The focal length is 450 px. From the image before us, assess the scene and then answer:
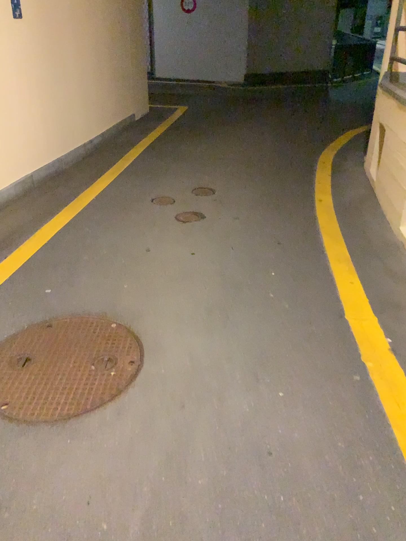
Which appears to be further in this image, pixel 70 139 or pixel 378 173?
pixel 70 139

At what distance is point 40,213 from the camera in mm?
3854

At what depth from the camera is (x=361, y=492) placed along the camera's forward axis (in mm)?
1540

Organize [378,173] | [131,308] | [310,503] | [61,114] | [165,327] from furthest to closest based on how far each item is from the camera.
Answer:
1. [61,114]
2. [378,173]
3. [131,308]
4. [165,327]
5. [310,503]

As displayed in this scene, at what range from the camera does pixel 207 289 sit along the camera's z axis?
274 cm

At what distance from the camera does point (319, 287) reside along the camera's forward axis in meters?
2.74

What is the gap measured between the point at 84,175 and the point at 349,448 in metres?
3.84

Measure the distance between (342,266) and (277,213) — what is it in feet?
4.16

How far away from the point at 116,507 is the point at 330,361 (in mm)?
1161

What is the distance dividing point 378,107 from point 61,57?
3.23 meters

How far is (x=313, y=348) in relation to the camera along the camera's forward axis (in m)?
2.23

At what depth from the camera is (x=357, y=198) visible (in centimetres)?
412

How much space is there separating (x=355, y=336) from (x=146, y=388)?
1100mm

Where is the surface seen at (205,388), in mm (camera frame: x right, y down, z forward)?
(13, 551, 1990)

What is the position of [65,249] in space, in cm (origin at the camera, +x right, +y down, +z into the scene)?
(-98, -11, 324)

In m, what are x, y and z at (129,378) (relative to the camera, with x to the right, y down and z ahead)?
(-0.34, 0.52, 2.06)

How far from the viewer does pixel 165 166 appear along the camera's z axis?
4949 mm

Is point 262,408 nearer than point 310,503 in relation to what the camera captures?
No

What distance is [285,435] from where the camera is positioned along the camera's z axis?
176 cm

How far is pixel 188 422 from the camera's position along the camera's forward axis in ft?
5.96

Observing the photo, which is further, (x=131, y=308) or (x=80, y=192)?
(x=80, y=192)

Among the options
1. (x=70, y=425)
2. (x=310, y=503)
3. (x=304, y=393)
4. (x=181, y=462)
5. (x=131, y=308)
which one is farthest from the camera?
(x=131, y=308)

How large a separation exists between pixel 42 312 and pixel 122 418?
3.18ft
